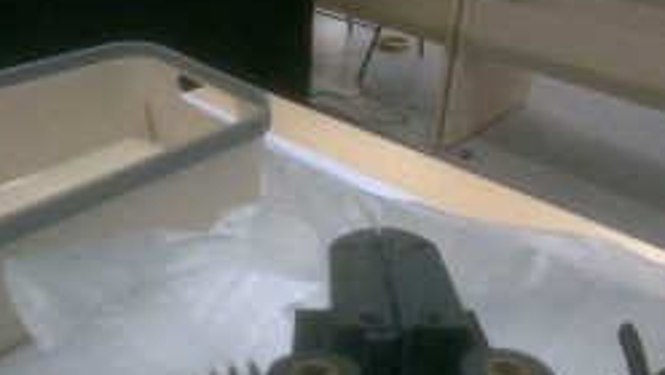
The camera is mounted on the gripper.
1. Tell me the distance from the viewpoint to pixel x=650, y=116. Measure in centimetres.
224.9cm.
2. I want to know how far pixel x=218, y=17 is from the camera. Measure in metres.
1.407m.
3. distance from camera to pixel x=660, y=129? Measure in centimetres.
215.7cm.
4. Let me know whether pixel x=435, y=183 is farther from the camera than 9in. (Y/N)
Y.
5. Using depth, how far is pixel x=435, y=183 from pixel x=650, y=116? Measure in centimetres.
205.9cm.
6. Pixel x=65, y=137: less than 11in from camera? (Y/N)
N.
